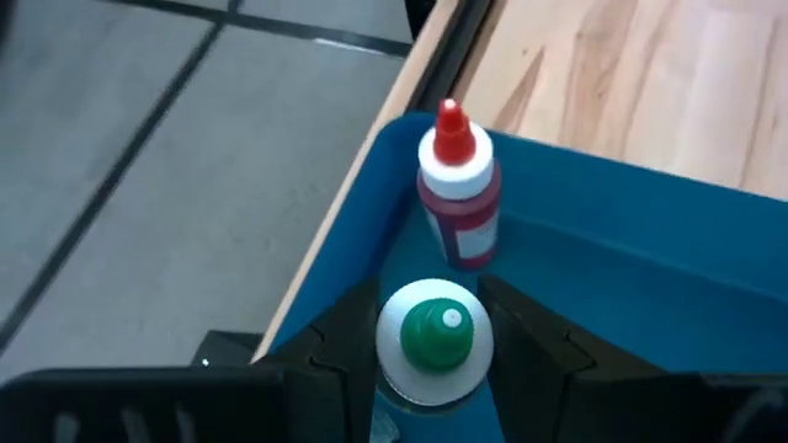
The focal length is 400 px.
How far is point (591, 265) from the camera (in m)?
0.214
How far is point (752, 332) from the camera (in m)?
0.187
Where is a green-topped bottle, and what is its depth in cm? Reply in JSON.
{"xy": [434, 345], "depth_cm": 7.9}
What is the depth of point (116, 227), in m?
1.440
